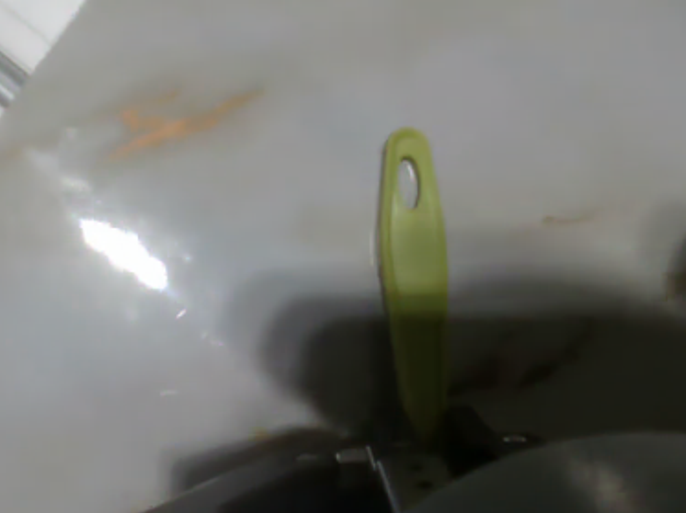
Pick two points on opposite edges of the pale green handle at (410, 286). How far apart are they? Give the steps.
Physical size ≈ 1.7 cm
Opposite edges: (383, 289), (447, 284)
Size in the image = √((447 − 383)² + (289 − 284)²) = 64 px
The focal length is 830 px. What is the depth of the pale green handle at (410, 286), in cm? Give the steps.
Distance = focal length × physical size / size in the image = 830 × 1.7 / 64 = 22.0 cm
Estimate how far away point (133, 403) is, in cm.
21.1
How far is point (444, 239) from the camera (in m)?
0.220
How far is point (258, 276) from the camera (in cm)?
21.6
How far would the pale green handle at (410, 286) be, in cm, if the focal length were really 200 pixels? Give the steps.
Distance = focal length × physical size / size in the image = 200 × 1.7 / 64 = 5.3 cm
